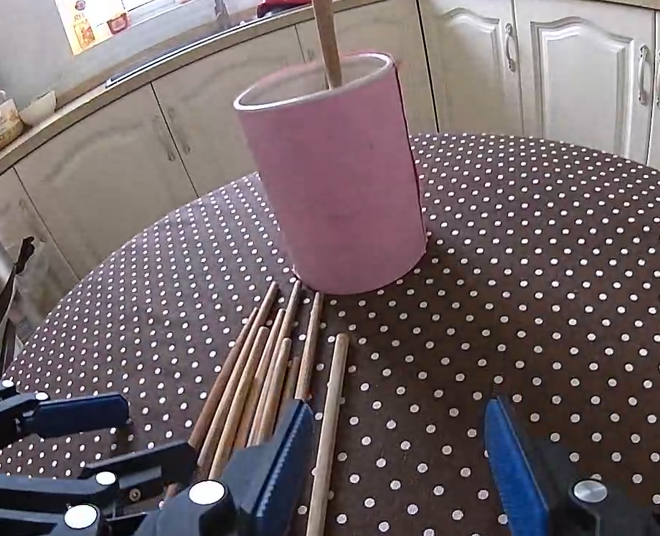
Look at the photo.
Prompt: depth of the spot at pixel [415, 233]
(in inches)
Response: roughly 10 inches

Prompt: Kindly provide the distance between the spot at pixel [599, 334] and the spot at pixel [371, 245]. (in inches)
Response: roughly 5 inches

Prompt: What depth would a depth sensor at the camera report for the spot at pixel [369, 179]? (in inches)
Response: roughly 8 inches

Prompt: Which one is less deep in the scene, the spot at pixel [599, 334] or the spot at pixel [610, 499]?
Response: the spot at pixel [610, 499]

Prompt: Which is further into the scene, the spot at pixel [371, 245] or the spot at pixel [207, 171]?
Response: the spot at pixel [207, 171]

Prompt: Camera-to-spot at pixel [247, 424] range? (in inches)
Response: roughly 8 inches

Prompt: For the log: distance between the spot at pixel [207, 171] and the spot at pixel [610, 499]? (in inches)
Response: roughly 52 inches

